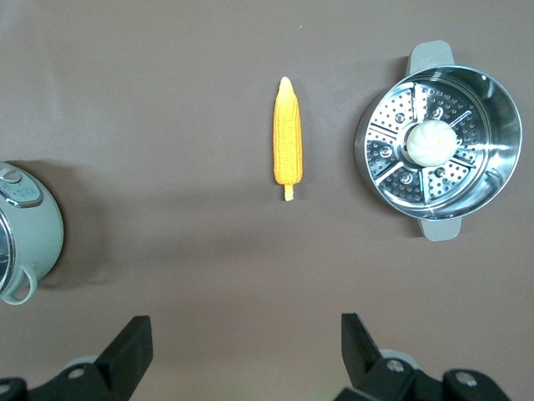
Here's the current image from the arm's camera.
What is the fingertip distance to the corn in m? Number only.
0.410

